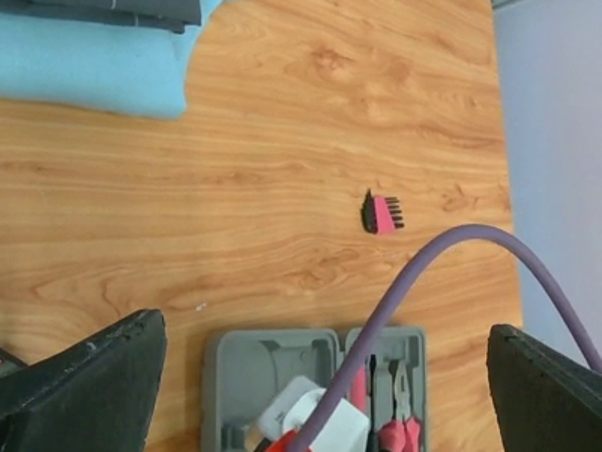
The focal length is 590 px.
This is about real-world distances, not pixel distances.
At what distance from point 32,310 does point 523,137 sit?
71.5 cm

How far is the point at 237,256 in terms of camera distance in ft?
1.41

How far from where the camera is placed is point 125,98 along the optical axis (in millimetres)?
351

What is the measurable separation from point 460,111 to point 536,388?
63.5 cm

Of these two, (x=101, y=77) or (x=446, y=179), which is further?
(x=446, y=179)

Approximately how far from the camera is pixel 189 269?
39.9 centimetres

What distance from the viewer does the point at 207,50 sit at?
0.43 m

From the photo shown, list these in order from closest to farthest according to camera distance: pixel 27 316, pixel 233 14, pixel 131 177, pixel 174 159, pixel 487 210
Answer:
pixel 27 316 → pixel 131 177 → pixel 174 159 → pixel 233 14 → pixel 487 210

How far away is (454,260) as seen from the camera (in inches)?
25.94

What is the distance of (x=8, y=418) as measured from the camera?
0.267ft

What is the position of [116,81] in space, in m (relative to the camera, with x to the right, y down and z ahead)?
(-0.105, -0.082, 0.342)

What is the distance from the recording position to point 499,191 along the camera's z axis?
2.496 feet

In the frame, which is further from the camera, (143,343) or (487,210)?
(487,210)

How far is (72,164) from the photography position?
348 mm

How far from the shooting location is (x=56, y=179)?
1.114 ft

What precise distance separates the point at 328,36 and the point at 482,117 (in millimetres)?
300

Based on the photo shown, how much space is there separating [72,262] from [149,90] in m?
0.11

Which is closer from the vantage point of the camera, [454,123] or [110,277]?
[110,277]

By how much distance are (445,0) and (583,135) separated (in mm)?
265

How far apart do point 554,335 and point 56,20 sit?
2.407ft

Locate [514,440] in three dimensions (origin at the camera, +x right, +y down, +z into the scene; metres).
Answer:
(0.046, 0.046, 0.122)

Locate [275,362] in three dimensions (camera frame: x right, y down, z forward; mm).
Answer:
(-19, 102, 435)

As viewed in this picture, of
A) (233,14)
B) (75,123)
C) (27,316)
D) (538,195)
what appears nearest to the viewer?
(27,316)
